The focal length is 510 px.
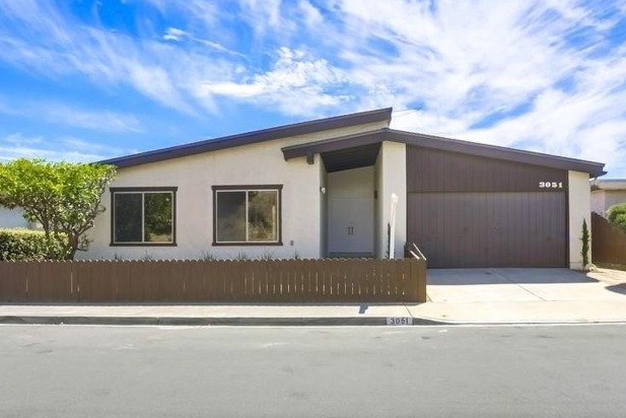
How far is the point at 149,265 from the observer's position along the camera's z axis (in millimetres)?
11594

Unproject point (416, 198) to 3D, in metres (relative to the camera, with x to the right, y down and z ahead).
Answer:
(3.25, -0.33, 15.93)

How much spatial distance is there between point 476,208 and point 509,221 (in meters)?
1.10

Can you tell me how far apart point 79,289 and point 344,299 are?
601cm

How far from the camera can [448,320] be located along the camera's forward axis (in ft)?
30.2

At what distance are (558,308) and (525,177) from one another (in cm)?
652

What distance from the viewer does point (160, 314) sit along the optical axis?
398 inches

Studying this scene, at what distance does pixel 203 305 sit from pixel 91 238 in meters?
6.53

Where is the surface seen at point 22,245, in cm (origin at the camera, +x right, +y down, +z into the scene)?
(-871, 109, 1566)

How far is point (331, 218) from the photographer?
20204 mm

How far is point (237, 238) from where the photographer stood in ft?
50.8

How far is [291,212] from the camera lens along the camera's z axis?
602 inches

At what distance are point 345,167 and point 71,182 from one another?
10101 mm

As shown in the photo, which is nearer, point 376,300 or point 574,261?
point 376,300

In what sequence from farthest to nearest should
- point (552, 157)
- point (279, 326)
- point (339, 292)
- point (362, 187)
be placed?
point (362, 187) → point (552, 157) → point (339, 292) → point (279, 326)

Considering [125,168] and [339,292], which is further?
[125,168]

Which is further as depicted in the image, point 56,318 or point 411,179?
point 411,179

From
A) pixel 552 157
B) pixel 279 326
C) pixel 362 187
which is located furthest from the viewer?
pixel 362 187

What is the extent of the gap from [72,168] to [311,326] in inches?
311

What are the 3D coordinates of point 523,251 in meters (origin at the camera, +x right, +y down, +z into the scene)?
(6.51, 1.30, 15.57)

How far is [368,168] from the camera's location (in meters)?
20.5

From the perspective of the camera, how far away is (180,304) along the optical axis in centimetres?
1120

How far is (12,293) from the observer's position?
11818 millimetres
